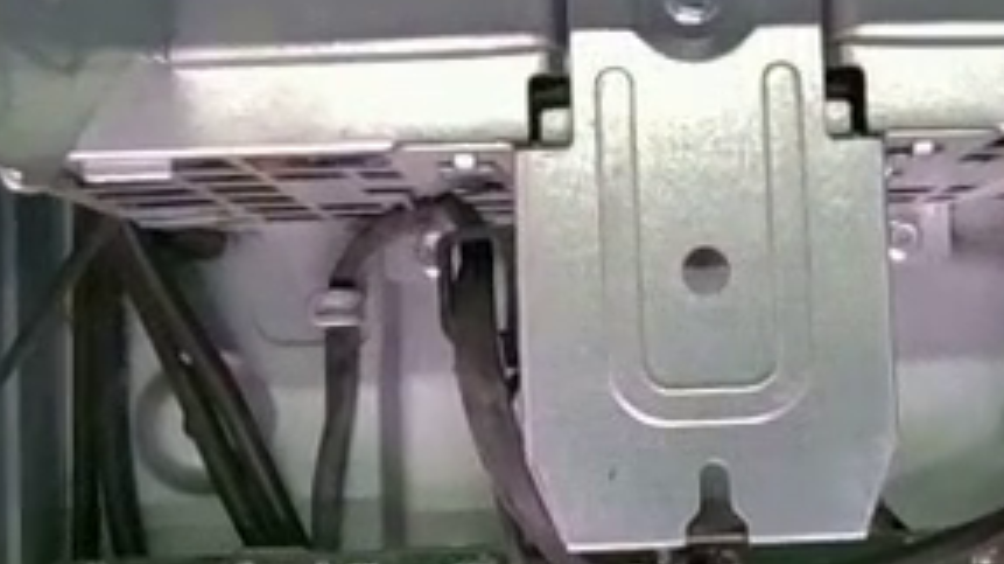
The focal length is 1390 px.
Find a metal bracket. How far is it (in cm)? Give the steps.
Location: (704, 197)
Endpoints: (520, 222), (884, 208)
Size in pixels = sqrt((884 - 520)^2 + (222 - 208)^2) = 364 px
Actual size: about 4.7 cm
Distance = focal length * actual size / size in pixels = 1390 * 4.7 / 364 = 17.9 cm
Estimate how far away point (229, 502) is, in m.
0.268
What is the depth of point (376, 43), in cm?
18.2
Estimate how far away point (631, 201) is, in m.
0.181
